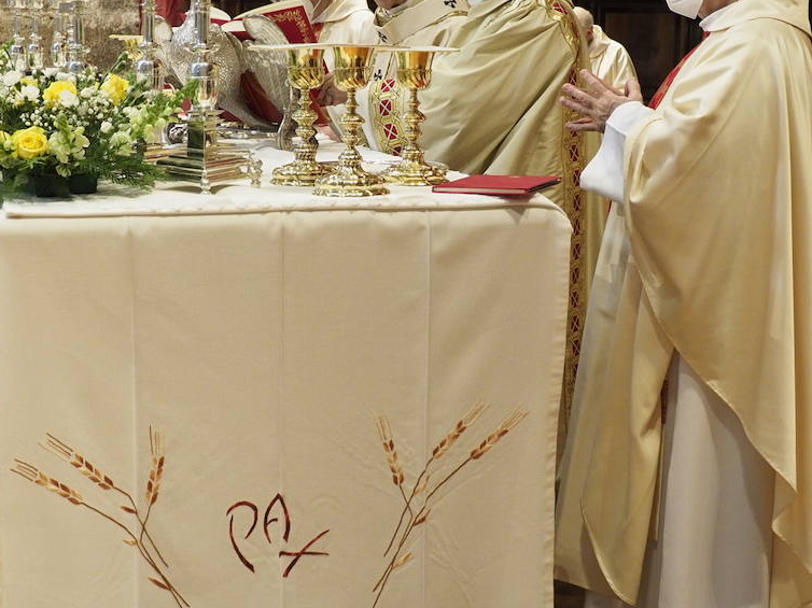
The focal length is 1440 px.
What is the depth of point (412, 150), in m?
2.877
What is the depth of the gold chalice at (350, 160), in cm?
274.0
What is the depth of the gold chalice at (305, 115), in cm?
281.2
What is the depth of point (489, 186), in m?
2.723
